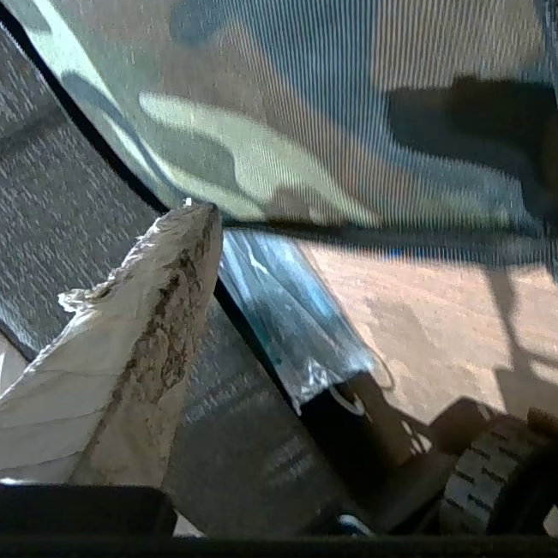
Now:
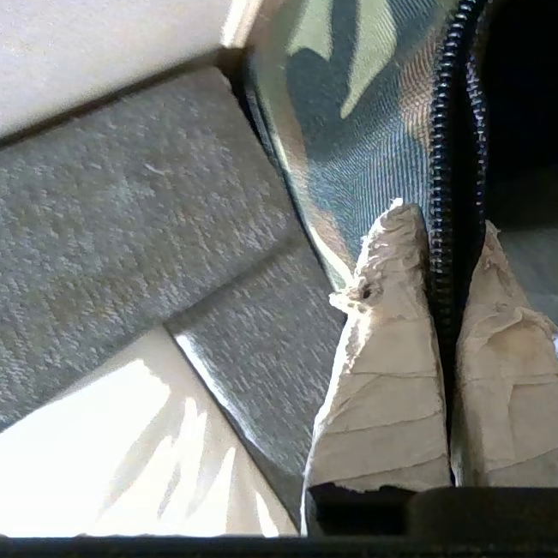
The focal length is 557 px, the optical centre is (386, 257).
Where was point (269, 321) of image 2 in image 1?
[37, 205]
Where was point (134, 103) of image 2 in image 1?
out of view
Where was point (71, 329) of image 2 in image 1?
out of view
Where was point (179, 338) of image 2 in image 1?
out of view
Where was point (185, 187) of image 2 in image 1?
out of view
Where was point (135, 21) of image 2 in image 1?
out of view
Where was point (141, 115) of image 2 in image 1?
out of view
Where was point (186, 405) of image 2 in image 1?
out of view
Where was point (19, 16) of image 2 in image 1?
out of view
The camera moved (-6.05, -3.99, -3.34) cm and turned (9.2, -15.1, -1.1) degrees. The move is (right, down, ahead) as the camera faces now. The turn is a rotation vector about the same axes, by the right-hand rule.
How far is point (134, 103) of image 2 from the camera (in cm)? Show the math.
Match in image 1: out of view, so can't triangulate
Depth ~ 64.0 cm
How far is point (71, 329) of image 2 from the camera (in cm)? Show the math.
Match in image 1: out of view, so can't triangulate
Depth ~ 60.3 cm
